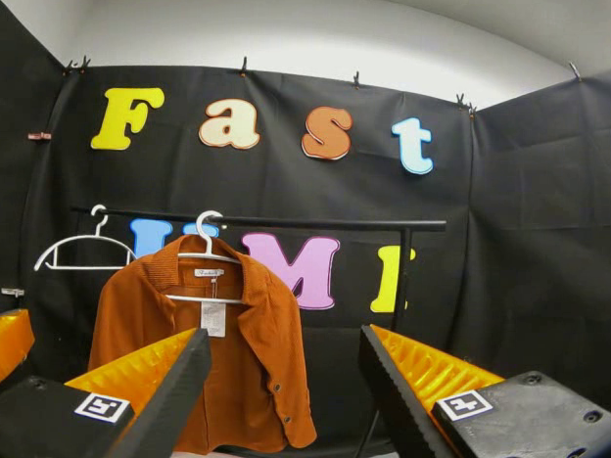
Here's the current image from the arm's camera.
[request] Which is the closer of the two, pixel x=542, y=211 or the orange-brown shirt at x=252, y=380?
[reply] The orange-brown shirt at x=252, y=380
[request] How much greater is the camera distance to pixel x=505, y=41 than to pixel x=481, y=178? [centimeters]
[reply] Roughly 78 cm
[request] Give an estimate of the distance between pixel x=303, y=62 and the orange-brown shirt at x=252, y=380. [centimeters]
[reply] Roughly 173 cm
[request] Check if pixel x=372, y=161 is closer to camera than pixel x=303, y=62.
[reply] Yep
[request] Is pixel x=475, y=198 less than 240 cm away from where the picture was taken?
[reply] Yep
[request] Determine the distance from pixel x=505, y=41 to pixel x=475, y=198. [centimeters]
[reply] Roughly 229 cm
